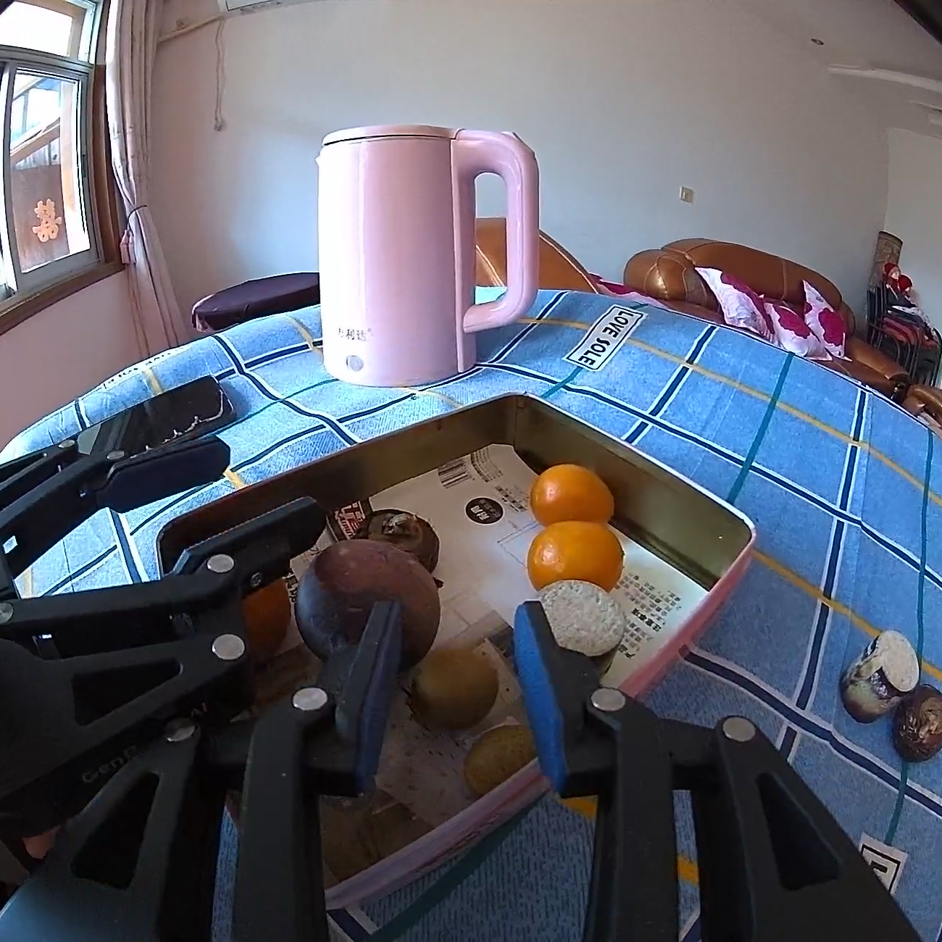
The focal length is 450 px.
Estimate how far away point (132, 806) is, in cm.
4.3
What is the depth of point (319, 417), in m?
0.297
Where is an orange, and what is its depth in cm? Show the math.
Location: (583, 551)
Edge pixels: (528, 554), (623, 556)
Apparent size = sqrt((623 - 528)**2 + (556 - 554)**2) = 95 px
Actual size ~ 3.8 cm
Depth = focal length * actual size / apparent size = 450 * 3.8 / 95 = 18.0 cm
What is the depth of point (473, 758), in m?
0.114
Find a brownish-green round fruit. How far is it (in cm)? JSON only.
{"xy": [349, 577], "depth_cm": 13.3}
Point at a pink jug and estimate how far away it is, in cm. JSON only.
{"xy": [398, 188], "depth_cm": 26.2}
